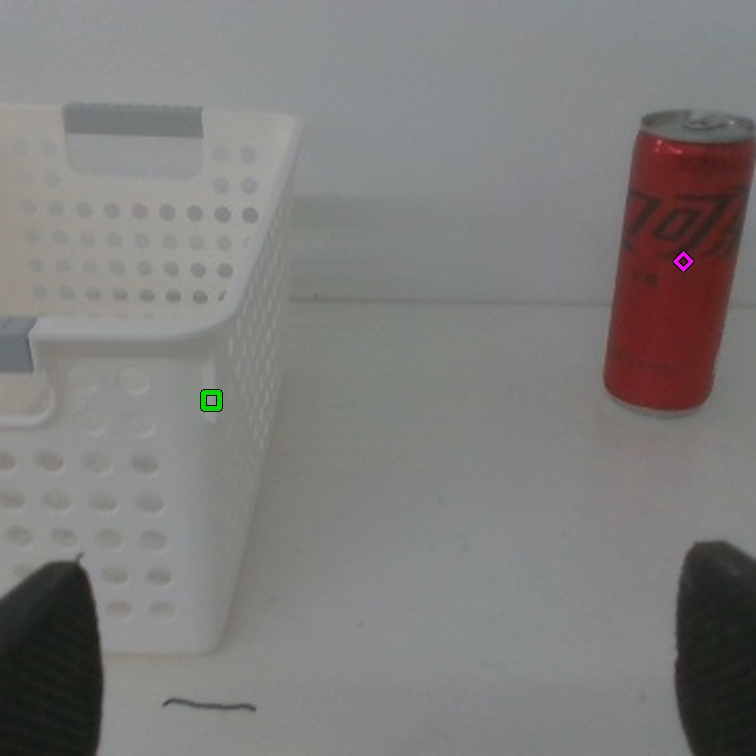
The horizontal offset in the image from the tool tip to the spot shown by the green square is 0.05m to the left.
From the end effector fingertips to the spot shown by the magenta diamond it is 0.38m.
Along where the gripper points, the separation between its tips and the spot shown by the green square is 0.16m.
